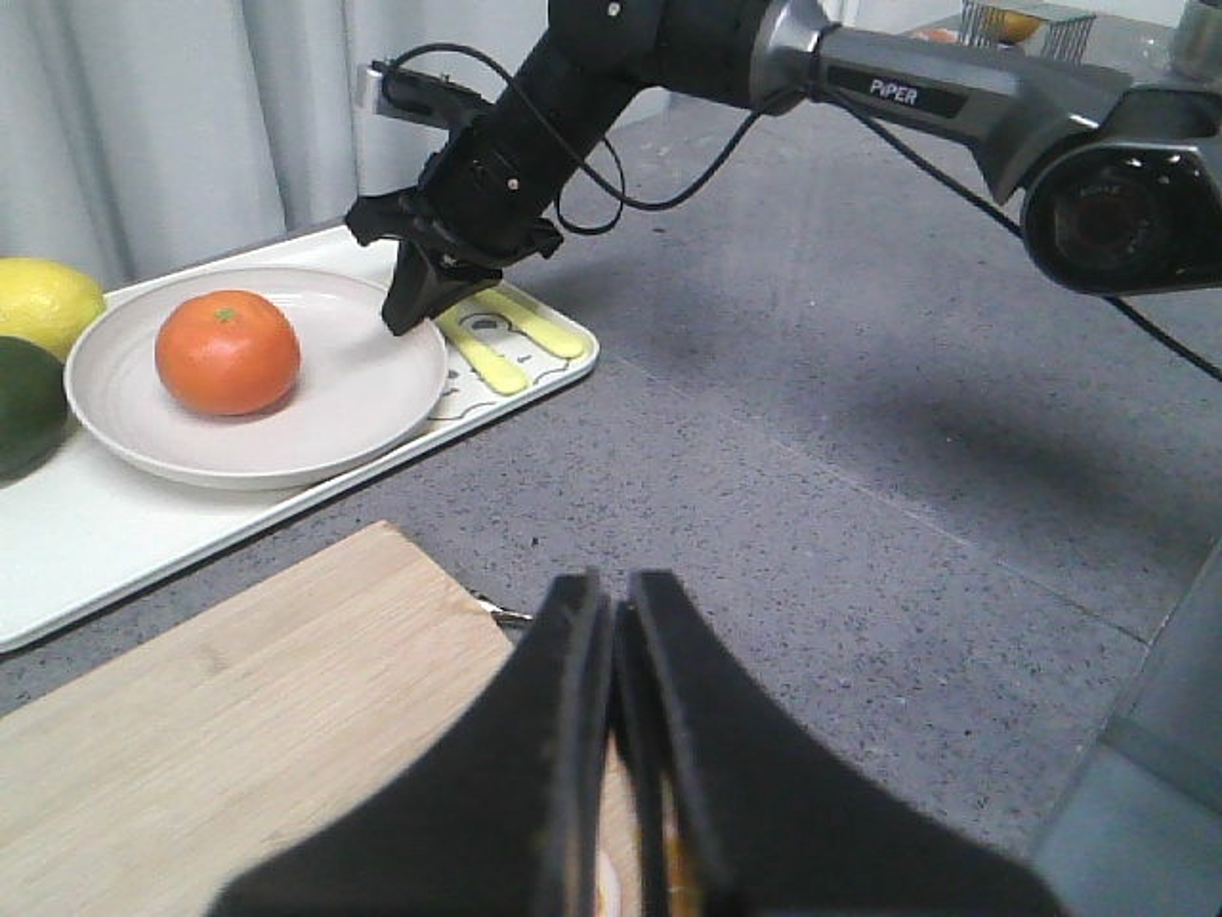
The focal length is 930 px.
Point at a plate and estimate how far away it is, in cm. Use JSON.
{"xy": [371, 383], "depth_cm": 56.6}
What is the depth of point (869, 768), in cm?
36.8
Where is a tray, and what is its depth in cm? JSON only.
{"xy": [96, 530], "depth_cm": 45.3}
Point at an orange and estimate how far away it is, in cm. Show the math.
Location: (226, 344)
Edges: (228, 291), (228, 413)
Size in pixels = 413 - 291 = 122 px
Real size ≈ 7.0 cm
Distance = focal length * real size / size in pixels = 930 * 7.0 / 122 = 53.4 cm
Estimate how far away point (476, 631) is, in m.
0.395
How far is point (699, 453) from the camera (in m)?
0.524
